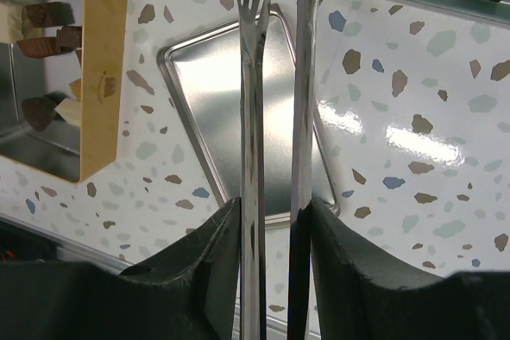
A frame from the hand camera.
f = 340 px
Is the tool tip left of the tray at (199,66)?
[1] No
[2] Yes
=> 1
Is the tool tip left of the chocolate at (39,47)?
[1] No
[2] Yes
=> 1
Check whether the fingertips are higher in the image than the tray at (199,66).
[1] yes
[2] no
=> 2
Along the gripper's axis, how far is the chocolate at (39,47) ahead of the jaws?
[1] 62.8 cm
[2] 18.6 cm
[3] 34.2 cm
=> 2
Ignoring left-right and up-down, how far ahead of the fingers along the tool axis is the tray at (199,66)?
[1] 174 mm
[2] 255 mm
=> 1
